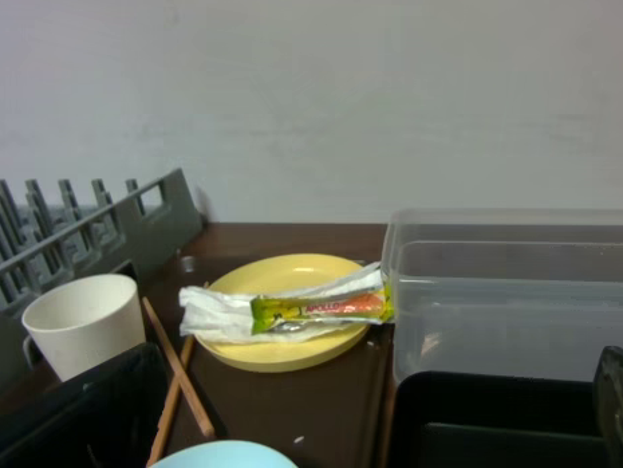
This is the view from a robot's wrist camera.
hmm, the yellow plate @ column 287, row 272... left of my hand or right?
Answer:
left
After a 10 cm push forward along its pointing axis, is the end effector still shy of the yellow plate?
Answer:
yes
